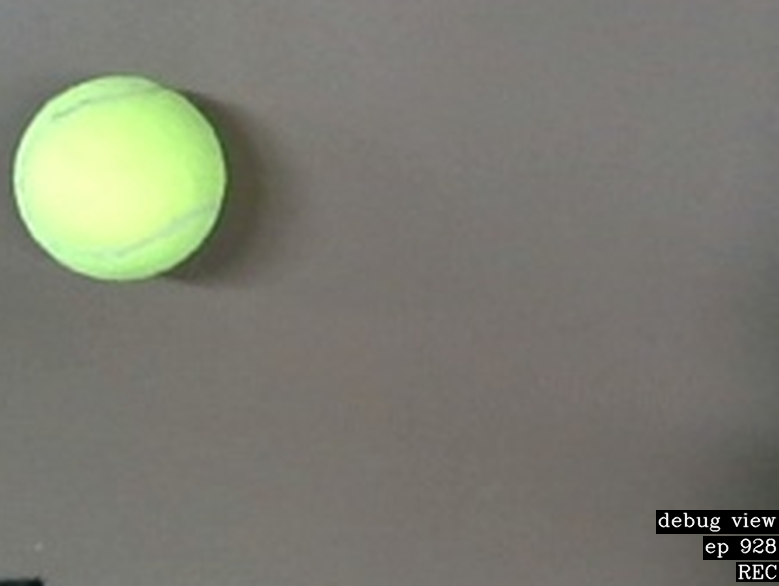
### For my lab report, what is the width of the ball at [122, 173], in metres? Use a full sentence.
A gripper closing on the ball at [122, 173] needs an opening of about 0.067 meters.

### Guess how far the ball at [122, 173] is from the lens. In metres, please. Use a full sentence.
From the lens, the ball at [122, 173] is about 0.415 meters away.

